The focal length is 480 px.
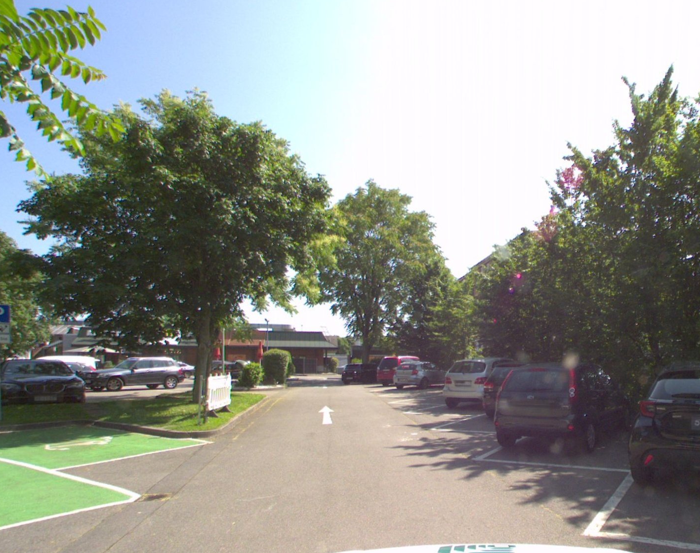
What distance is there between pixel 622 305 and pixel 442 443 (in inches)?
213

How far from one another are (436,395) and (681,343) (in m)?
12.4

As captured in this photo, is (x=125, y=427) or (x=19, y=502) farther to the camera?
(x=125, y=427)

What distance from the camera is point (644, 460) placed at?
14.9ft

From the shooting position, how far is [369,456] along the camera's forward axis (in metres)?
7.63

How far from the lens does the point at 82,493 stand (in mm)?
6600

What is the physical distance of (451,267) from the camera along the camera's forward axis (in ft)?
120

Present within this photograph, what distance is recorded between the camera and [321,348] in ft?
204

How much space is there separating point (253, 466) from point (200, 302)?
26.7 ft

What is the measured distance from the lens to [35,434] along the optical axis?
39.5ft

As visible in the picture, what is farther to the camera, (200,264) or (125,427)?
(200,264)

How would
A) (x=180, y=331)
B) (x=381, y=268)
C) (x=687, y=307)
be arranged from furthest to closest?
1. (x=381, y=268)
2. (x=180, y=331)
3. (x=687, y=307)

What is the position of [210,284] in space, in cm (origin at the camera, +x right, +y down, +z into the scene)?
(-396, 36, 1615)

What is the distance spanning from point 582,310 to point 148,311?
12716mm

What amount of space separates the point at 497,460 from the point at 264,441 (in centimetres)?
507

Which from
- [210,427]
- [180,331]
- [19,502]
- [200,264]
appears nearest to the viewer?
[19,502]

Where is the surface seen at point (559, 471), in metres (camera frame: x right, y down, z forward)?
(2.88, 2.63, 5.90)

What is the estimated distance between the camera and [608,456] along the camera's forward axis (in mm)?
6266

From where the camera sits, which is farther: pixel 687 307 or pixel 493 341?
pixel 493 341

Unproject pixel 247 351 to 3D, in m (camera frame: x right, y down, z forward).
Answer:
(-11.96, 9.39, 63.34)

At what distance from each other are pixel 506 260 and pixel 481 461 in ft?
35.2

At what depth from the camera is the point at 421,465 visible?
6.89 meters

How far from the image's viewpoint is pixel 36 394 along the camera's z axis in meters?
15.1
